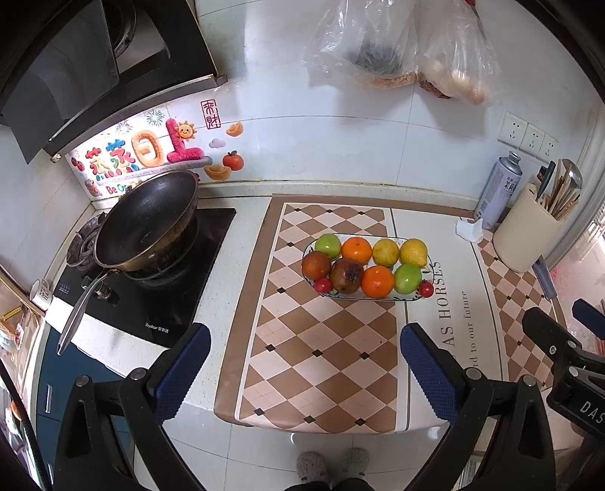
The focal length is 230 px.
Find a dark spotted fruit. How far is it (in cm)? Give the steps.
Pixel: (346, 275)
Edges: (340, 292), (351, 259)
Apparent size = √((351 − 340)² + (292 − 259)²) = 35 px
True size ≈ 6.1 cm
Depth = focal length × true size ÷ apparent size = 230 × 6.1 ÷ 35 = 40.1 cm
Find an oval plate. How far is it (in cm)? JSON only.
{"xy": [382, 299], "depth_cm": 41.2}
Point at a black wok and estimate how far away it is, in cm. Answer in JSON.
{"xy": [148, 226], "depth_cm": 50.9}
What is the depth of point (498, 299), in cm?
39.4
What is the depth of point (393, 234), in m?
0.528
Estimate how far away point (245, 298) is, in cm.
44.7
